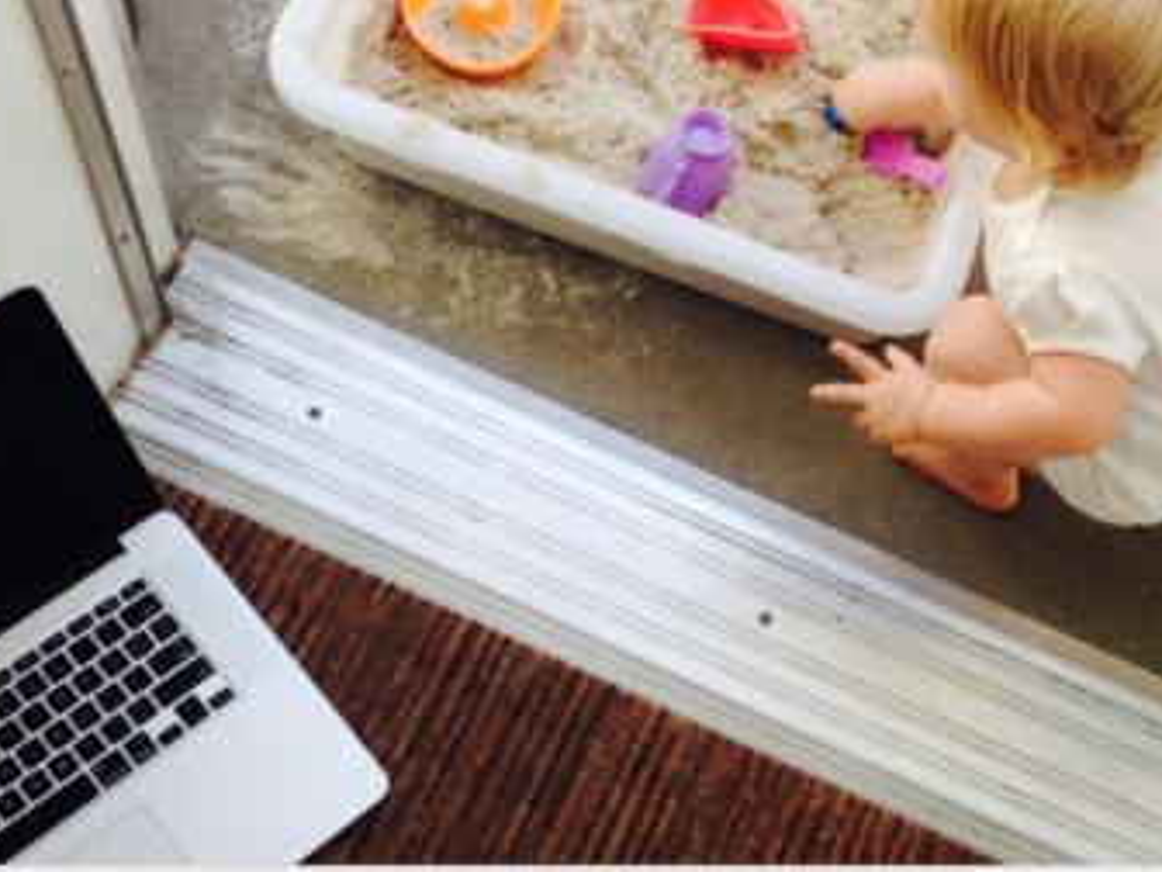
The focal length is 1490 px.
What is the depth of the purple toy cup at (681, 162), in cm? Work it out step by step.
Edges: (698, 108), (698, 218)
Real size ≈ 8.5 cm
Apparent size = 218 − 108 = 110 px
Depth = focal length × real size ÷ apparent size = 1490 × 8.5 ÷ 110 = 115.1 cm
